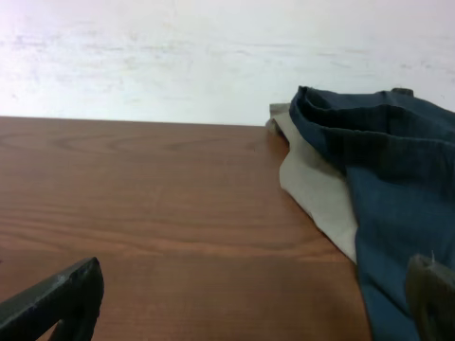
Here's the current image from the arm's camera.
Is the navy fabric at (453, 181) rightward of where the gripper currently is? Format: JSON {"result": true}
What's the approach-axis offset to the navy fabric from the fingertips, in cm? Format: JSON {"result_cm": 14.0}
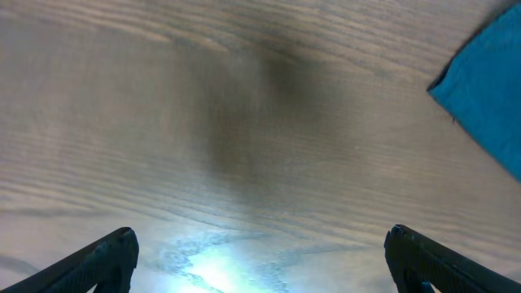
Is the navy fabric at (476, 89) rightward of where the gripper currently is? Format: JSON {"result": true}
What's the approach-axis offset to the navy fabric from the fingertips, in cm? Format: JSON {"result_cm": 22.3}
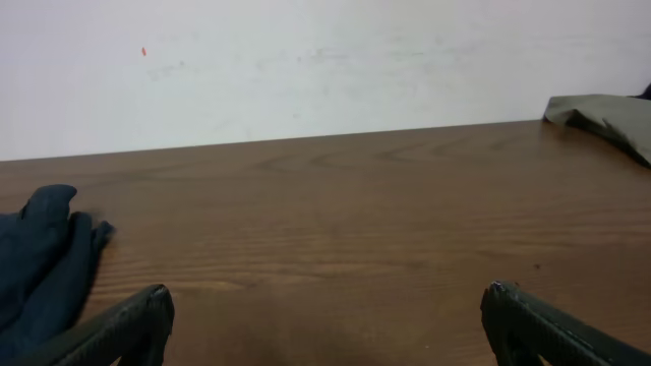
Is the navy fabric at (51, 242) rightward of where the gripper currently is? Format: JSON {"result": false}
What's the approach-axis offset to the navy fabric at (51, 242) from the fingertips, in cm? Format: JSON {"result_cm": 19.3}
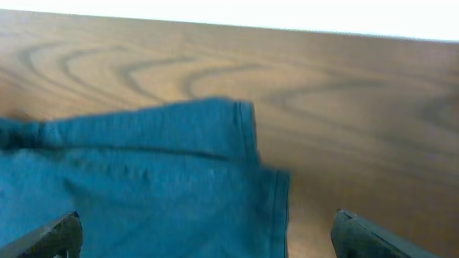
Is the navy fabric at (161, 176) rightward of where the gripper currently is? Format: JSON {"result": false}
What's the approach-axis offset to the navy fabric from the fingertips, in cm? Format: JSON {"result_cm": 14.4}
